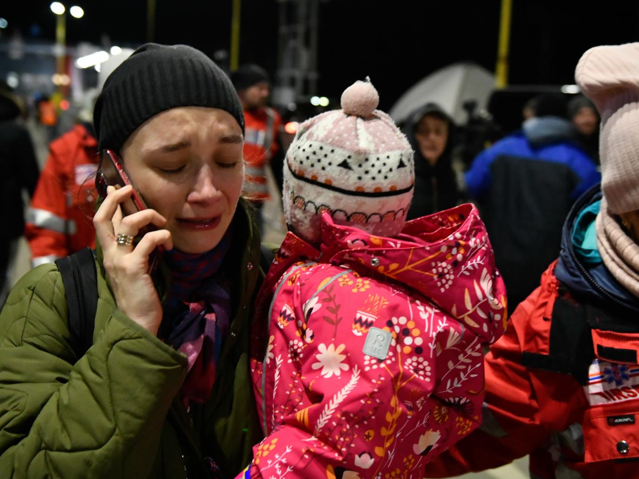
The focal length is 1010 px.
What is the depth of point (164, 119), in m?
1.20
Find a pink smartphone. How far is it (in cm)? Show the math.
Pixel: (119, 181)
Edge pixels: (100, 152), (159, 258)
Size in pixels = √((159 − 100)² + (258 − 152)²) = 121 px
Physical size ≈ 14.6 cm
Distance = focal length × physical size ÷ size in pixels = 1010 × 14.6 ÷ 121 = 121.9 cm
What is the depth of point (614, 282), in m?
1.41
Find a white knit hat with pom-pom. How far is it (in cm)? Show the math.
Pixel: (349, 168)
Edge pixels: (317, 243), (377, 93)
Size in pixels = √((377 − 317)² + (243 − 93)²) = 162 px
Physical size ≈ 20.3 cm
Distance = focal length × physical size ÷ size in pixels = 1010 × 20.3 ÷ 162 = 126.6 cm
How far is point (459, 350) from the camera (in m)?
1.23
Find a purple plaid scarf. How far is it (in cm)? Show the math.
Pixel: (197, 314)
Edge pixels: (197, 402), (199, 254)
Size in pixels = √((199 − 197)² + (402 − 254)²) = 148 px
Physical size ≈ 18.2 cm
Distance = focal length × physical size ÷ size in pixels = 1010 × 18.2 ÷ 148 = 124.2 cm
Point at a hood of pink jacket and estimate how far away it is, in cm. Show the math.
Pixel: (420, 262)
Edge pixels: (289, 233), (502, 283)
Size in pixels = √((502 − 289)² + (283 − 233)²) = 219 px
Physical size ≈ 26.3 cm
Distance = focal length × physical size ÷ size in pixels = 1010 × 26.3 ÷ 219 = 121.3 cm
